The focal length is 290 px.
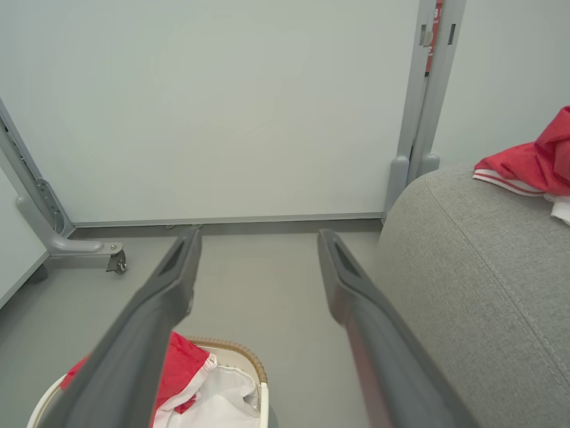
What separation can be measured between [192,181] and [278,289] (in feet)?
1.163

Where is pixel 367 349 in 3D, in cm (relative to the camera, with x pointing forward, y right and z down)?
(7.0, 1.9, 3.1)

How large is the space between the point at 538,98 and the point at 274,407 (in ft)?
2.604

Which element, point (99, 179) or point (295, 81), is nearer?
point (295, 81)

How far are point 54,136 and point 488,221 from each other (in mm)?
897

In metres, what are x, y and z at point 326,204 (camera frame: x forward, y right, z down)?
(0.787, 0.108, -0.025)

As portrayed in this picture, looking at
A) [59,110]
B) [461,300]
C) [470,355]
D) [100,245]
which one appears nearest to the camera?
[470,355]

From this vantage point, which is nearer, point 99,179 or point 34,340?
point 34,340

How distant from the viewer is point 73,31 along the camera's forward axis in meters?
0.546

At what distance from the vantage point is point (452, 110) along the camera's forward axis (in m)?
0.659

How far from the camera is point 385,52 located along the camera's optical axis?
0.593 m

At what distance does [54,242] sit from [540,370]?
939mm

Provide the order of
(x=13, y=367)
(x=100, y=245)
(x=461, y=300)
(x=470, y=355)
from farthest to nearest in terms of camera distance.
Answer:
(x=100, y=245) → (x=13, y=367) → (x=461, y=300) → (x=470, y=355)

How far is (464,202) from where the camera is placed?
0.374m

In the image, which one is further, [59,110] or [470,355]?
[59,110]

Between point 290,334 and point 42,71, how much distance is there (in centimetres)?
79.8

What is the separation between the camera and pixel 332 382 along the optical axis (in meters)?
0.522

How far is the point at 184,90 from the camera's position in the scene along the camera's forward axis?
620mm

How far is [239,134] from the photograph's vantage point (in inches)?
26.74

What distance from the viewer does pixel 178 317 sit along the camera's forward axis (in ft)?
0.270

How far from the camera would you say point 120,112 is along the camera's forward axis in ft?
2.112

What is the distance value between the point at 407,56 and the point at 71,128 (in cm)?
78.0

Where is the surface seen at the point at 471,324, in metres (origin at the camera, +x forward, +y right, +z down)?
(0.287, 0.170, 0.101)
